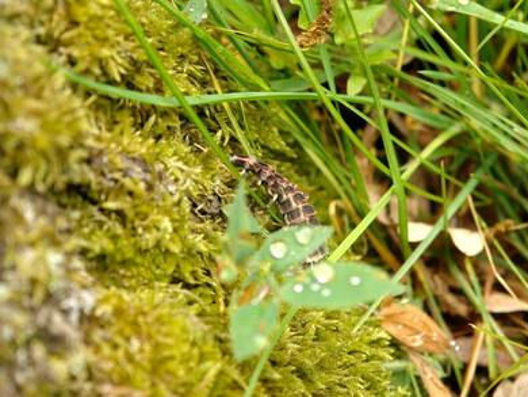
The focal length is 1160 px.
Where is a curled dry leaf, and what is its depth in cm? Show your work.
Location: (456, 237)
Edge pixels: (409, 228), (482, 244)
Size in pixels = √((482 - 409)² + (244 - 228)²) = 75 px
Physical size ≈ 1.7 cm
Distance = focal length · physical size / size in pixels = 1160 · 1.7 / 75 = 26.3 cm
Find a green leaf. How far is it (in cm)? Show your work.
Location: (339, 286)
Edge pixels: (280, 291), (401, 285)
Size in pixels = √((401 - 280)² + (291 - 285)²) = 121 px
Physical size ≈ 1.9 cm
Distance = focal length · physical size / size in pixels = 1160 · 1.9 / 121 = 18.2 cm
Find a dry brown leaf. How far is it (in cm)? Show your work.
Location: (413, 328)
Edge pixels: (381, 309), (448, 348)
Size in pixels = √((448 - 381)² + (348 - 309)²) = 78 px
Physical size ≈ 1.7 cm
Distance = focal length · physical size / size in pixels = 1160 · 1.7 / 78 = 25.3 cm
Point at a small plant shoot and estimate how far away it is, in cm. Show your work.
Location: (286, 277)
Edge pixels: (221, 270), (402, 287)
Size in pixels = √((402 - 221)² + (287 - 270)²) = 182 px
Physical size ≈ 2.9 cm
Distance = focal length · physical size / size in pixels = 1160 · 2.9 / 182 = 18.5 cm
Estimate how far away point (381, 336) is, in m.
0.237
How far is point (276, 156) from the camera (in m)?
0.257
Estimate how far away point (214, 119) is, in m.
0.232
